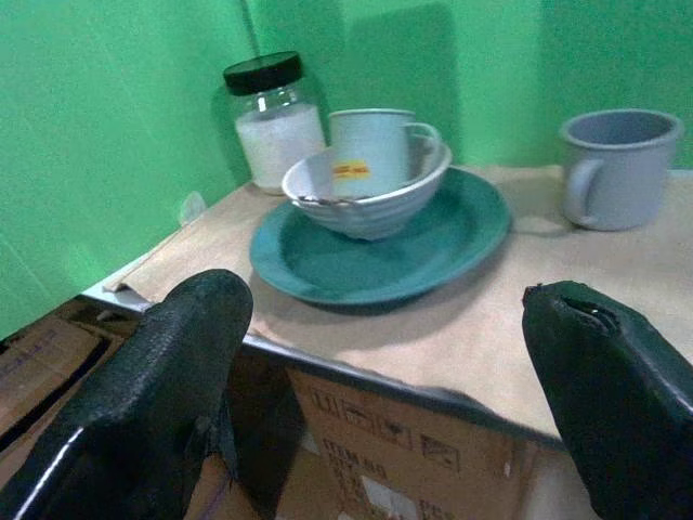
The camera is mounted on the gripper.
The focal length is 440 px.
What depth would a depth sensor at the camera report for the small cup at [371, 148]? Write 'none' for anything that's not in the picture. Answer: About 14.9in
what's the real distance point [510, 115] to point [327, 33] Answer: About 8.8in
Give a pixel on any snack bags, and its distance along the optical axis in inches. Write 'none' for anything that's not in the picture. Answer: none
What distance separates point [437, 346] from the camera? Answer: About 11.5in
